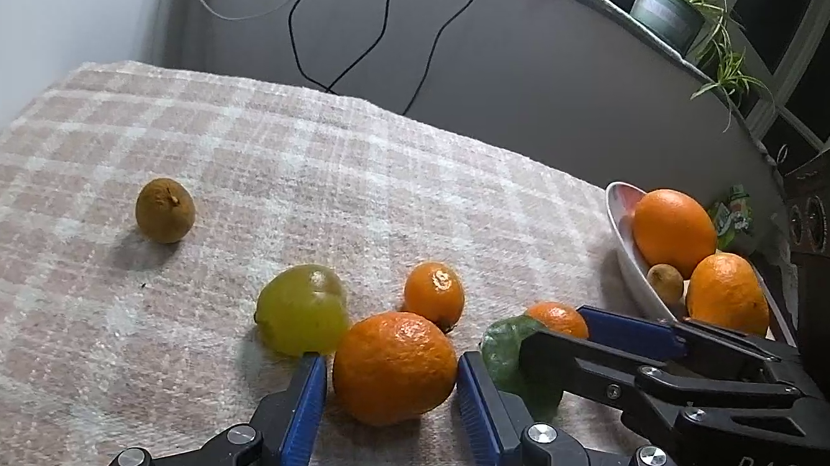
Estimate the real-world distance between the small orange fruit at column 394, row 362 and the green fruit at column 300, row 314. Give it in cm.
3.5
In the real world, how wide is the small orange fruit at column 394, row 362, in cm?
3.8
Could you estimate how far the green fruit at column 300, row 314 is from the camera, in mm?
119
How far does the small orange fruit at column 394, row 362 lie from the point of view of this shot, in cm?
10.5
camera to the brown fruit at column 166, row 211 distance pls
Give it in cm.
12.8
